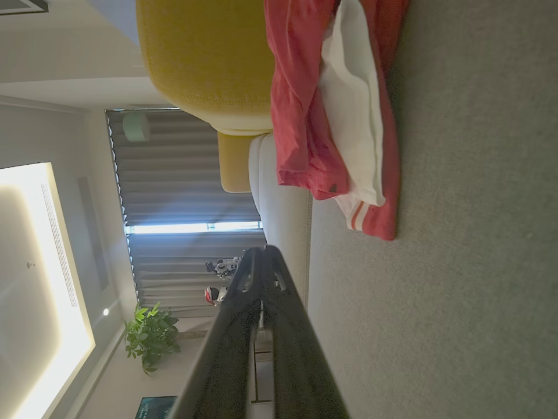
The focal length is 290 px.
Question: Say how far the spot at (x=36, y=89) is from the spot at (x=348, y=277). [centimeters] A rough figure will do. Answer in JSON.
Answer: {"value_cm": 255}

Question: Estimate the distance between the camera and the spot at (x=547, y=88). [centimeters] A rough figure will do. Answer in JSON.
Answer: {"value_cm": 11}

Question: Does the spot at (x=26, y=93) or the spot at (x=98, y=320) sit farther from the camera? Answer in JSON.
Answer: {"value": "spot at (x=98, y=320)"}

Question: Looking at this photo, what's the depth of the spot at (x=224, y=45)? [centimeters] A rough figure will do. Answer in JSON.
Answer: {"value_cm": 51}

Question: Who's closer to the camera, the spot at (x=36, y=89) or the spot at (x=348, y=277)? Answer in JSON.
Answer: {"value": "spot at (x=348, y=277)"}

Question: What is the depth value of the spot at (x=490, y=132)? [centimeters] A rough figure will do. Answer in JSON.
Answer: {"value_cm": 14}

